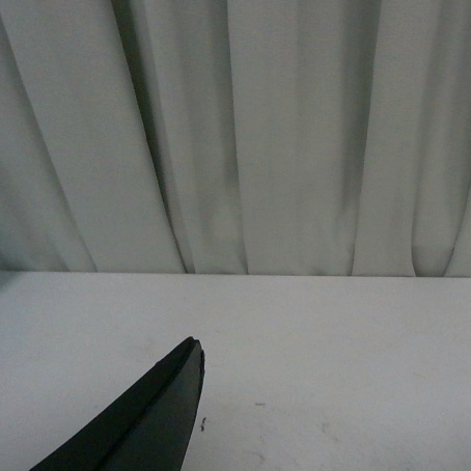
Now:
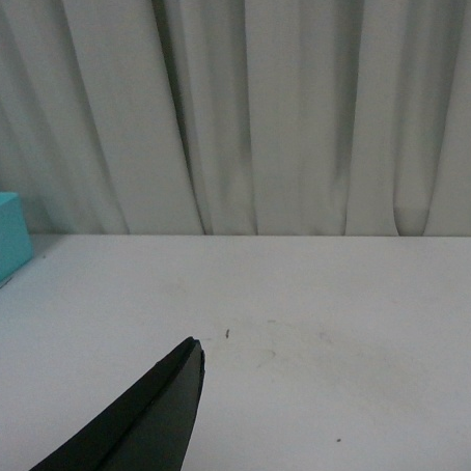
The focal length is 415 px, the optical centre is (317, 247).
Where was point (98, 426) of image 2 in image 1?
on the gripper
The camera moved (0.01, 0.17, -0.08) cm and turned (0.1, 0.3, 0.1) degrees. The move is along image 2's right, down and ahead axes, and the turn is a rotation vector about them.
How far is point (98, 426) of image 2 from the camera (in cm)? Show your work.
Same point in image 1: it moves with the camera, so can't triangulate
Depth by eye ≈ 7.3 cm
